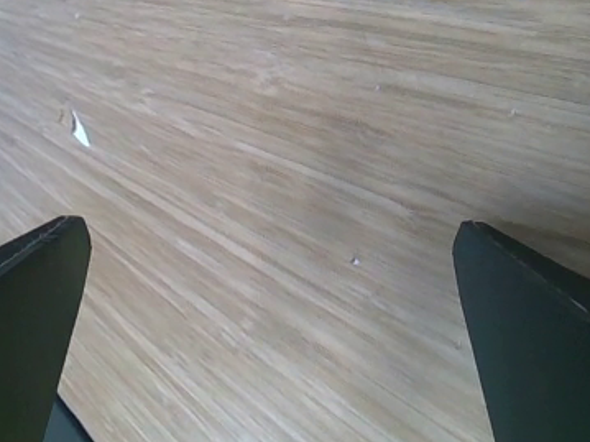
Q1. Measure the straight-line distance from the spot at (426, 145) to the spot at (50, 168). Report lengths in inches. Answer in JSON.
A1. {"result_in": 10}

Q2. Measure the straight-line distance from the spot at (152, 170) to the spot at (227, 224). Report lengths in inches. Answer in JSON.
A2. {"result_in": 2}

Q3. Measure the straight-line distance from the spot at (7, 13) to the spot at (398, 352). Report lengths in inches. Answer in JSON.
A3. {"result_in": 13}

Q4. Out of the spot at (431, 363) and the spot at (152, 170), which one is the farther away? Answer in JSON.
A4. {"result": "spot at (152, 170)"}

